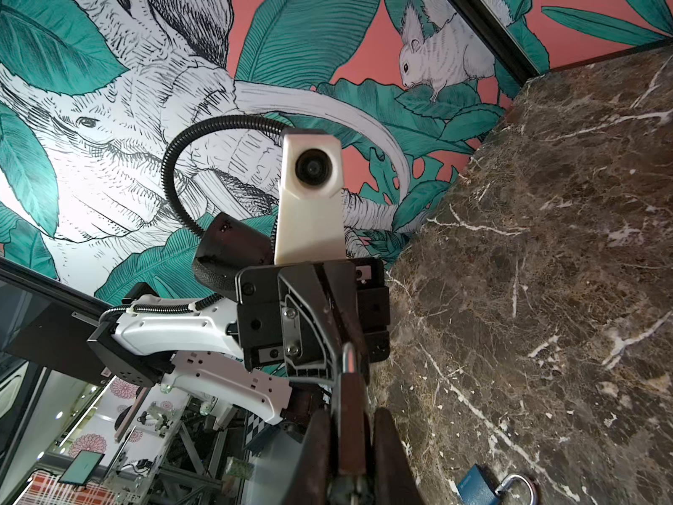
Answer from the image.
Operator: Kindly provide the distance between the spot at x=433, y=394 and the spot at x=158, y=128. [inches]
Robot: Just about 28.2 in.
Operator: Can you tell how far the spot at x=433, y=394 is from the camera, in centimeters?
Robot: Somewhere near 41.4 cm.
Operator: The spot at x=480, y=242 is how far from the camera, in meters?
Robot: Its depth is about 0.490 m.
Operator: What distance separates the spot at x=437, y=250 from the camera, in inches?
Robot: I'd say 23.2 in.
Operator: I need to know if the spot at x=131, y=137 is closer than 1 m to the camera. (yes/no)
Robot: Yes.
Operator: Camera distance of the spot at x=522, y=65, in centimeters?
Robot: About 62.1 cm from the camera.
